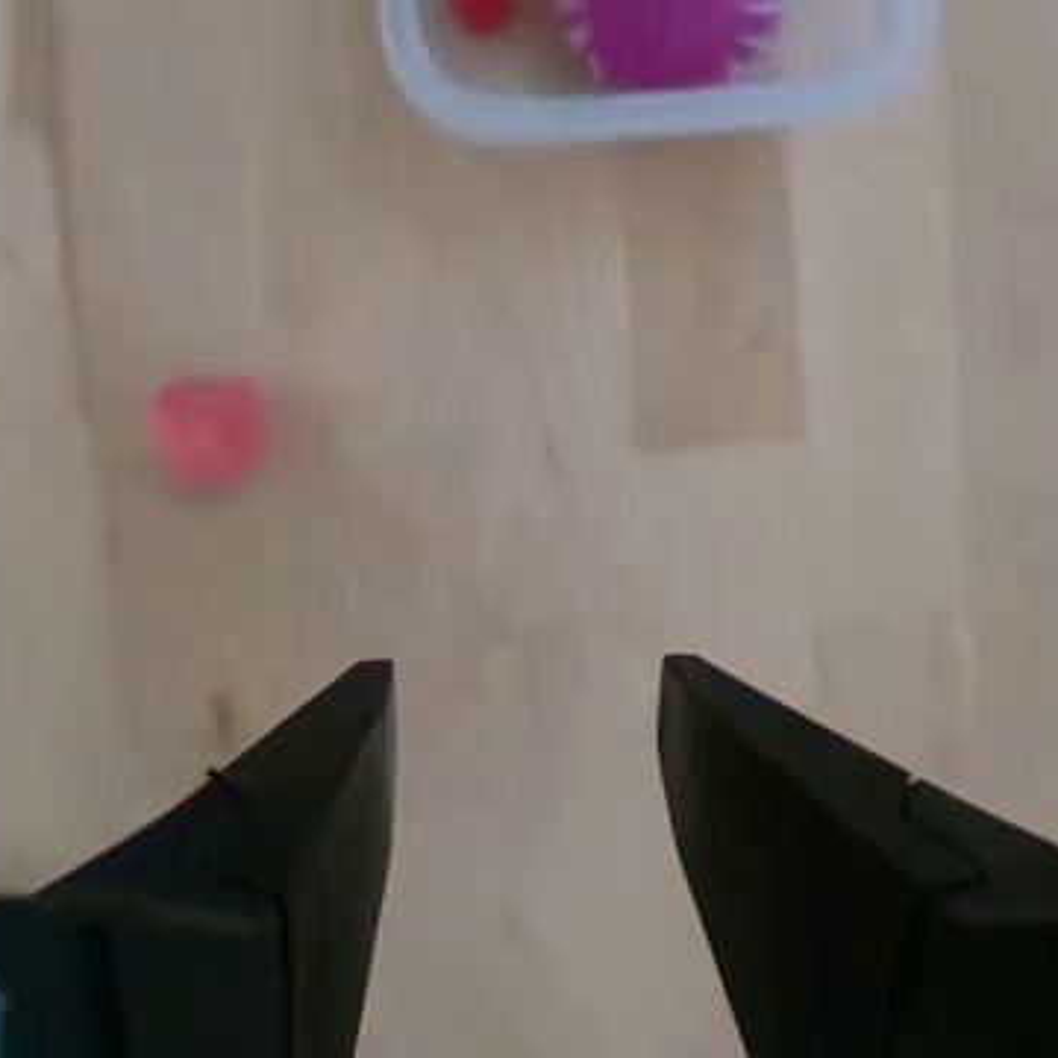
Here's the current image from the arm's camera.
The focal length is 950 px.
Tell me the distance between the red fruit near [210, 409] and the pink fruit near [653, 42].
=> approximately 5.3 in
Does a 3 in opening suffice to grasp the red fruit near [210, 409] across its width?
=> yes
